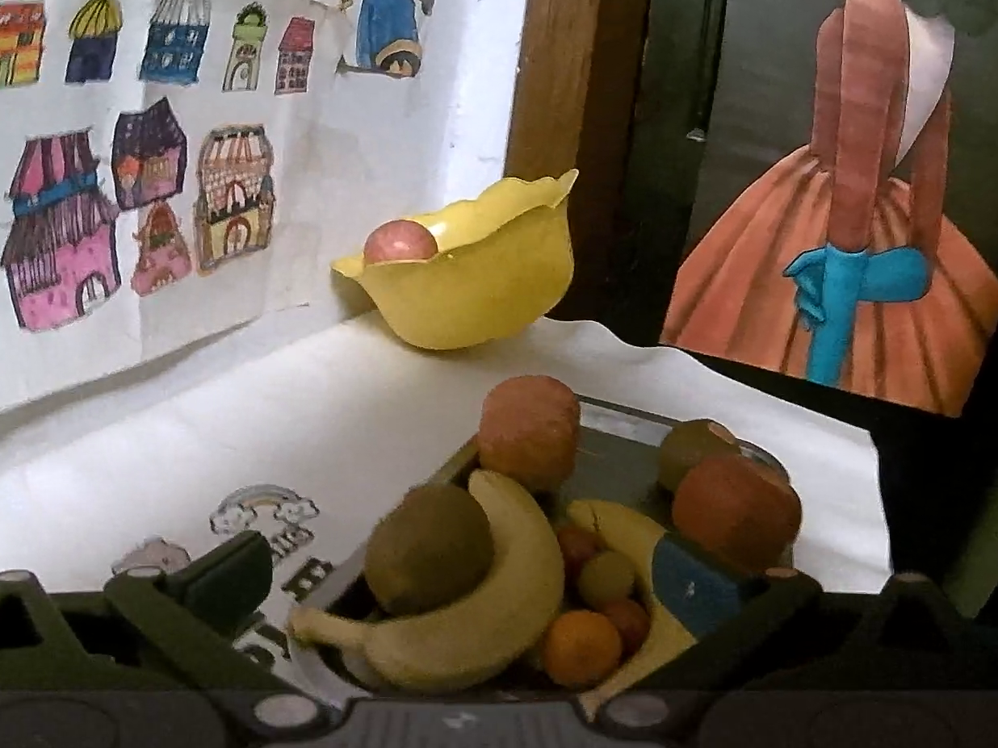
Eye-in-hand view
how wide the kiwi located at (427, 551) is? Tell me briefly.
2.2 inches wide.
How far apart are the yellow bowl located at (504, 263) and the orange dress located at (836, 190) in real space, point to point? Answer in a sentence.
That's roughly 23.7 inches.
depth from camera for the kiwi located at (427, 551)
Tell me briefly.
Looks like 9.0 inches.
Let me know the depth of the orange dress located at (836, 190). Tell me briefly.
About 27.4 inches.
